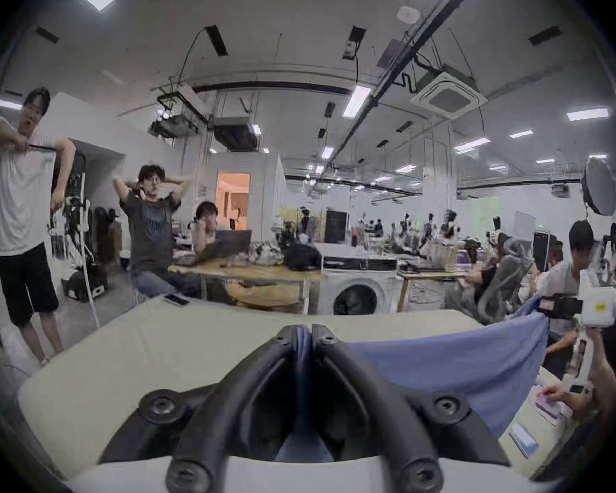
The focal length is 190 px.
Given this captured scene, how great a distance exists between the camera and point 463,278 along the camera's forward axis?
133.5 cm

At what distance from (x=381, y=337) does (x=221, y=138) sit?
18.898 ft

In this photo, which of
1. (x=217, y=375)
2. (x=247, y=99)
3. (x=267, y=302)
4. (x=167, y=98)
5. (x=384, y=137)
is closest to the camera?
(x=217, y=375)

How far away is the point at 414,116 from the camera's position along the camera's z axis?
534.2 cm

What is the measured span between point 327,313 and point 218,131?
203.50 inches

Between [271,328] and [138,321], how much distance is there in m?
0.658

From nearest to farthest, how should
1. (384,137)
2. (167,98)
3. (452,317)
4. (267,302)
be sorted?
(452,317) < (267,302) < (167,98) < (384,137)

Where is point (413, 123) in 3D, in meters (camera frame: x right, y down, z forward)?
(4.157, -4.745, 5.877)

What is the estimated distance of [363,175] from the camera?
8280 mm

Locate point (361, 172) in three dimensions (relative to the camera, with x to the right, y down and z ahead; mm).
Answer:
(2441, -3365, 8254)

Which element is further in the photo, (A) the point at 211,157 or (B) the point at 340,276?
(A) the point at 211,157

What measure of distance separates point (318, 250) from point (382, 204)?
7883mm

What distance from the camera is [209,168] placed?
5429mm

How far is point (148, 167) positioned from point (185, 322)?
48.80 inches

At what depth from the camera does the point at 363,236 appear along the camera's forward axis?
5.138ft

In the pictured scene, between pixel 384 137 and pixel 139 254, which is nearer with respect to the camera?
pixel 139 254

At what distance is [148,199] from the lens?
3.751 feet

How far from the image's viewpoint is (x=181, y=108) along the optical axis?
11.828 ft

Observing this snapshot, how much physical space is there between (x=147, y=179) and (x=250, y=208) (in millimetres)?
4883

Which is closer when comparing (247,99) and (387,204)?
(247,99)

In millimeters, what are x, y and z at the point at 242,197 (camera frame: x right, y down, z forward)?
(-2100, -1559, 5896)

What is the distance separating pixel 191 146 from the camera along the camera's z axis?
4739 mm

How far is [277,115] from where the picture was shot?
6.463 metres
